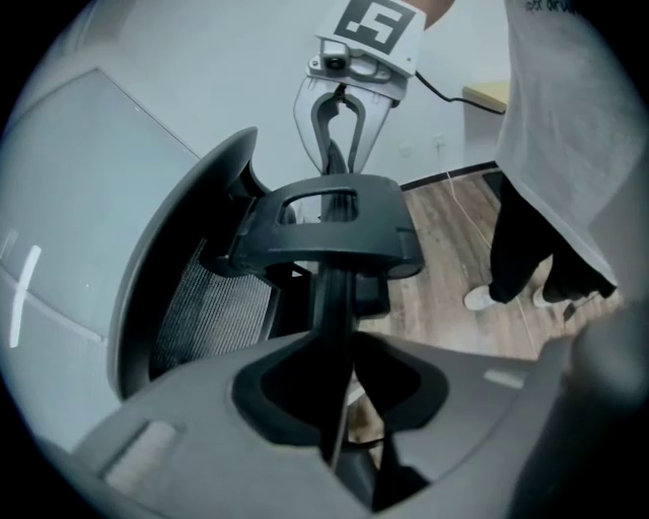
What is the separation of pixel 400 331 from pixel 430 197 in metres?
1.161

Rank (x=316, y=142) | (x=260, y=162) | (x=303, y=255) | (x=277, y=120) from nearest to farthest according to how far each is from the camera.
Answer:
(x=303, y=255) → (x=316, y=142) → (x=277, y=120) → (x=260, y=162)

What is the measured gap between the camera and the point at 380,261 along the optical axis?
94 mm

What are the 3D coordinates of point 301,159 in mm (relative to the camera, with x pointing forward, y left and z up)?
(1089, 214, 794)

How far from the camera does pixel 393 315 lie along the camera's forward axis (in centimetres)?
98.7

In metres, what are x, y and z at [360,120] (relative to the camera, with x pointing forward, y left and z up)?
(0.133, -0.036, 0.154)

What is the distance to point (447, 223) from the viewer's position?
1012 millimetres

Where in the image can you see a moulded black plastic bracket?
(330, 228)

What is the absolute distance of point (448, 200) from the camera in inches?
41.91

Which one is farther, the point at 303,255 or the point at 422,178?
the point at 422,178

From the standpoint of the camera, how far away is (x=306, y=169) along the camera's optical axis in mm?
1166

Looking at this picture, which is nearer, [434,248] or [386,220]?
[386,220]

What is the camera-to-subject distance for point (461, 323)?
72.8 cm

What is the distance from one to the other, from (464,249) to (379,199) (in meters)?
1.214

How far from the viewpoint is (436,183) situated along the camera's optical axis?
3.865ft

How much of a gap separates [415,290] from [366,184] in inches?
42.53

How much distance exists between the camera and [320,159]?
6.09 inches

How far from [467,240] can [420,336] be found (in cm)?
76.4
